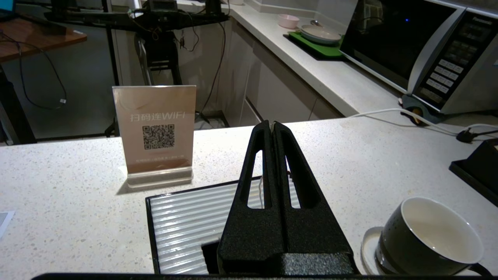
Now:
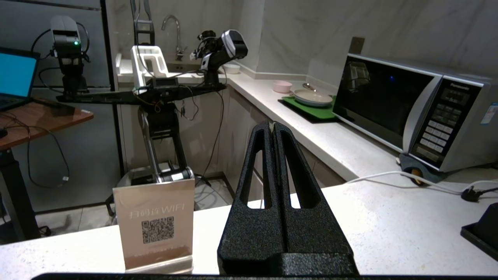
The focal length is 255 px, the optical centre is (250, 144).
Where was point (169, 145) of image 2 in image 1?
[167, 78]
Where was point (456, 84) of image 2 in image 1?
[479, 18]
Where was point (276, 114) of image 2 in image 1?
[280, 49]
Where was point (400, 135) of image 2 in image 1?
[405, 78]
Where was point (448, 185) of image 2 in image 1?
[445, 127]
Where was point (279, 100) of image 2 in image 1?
[284, 35]
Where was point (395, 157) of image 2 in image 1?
[398, 98]
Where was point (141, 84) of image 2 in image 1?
[137, 6]
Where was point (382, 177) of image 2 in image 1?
[382, 114]
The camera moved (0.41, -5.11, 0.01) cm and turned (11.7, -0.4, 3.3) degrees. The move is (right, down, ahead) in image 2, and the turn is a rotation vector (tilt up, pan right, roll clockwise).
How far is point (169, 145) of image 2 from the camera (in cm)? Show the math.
Match in image 1: (167, 78)
Lens distortion: small
With the camera's turn undone = (167, 78) rotated by (-11.7, 0.4, -3.3) degrees = (169, 136)
Shift in y = 136 - 145 = -9 px, too small to triangulate
Estimated depth ~ 154.8 cm
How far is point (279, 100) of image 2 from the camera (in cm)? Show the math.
Match in image 1: (284, 35)
Lens distortion: small
With the camera's turn undone = (284, 35) rotated by (-11.7, 0.4, -3.3) degrees = (279, 91)
Shift in y = 91 - 100 = -9 px, too small to triangulate
Estimated depth ~ 127.6 cm
